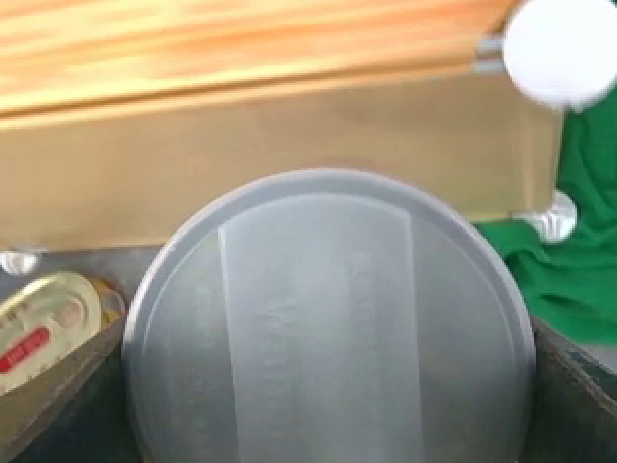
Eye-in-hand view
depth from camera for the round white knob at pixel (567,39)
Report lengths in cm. 23 cm.
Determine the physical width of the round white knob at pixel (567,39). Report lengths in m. 0.04 m.
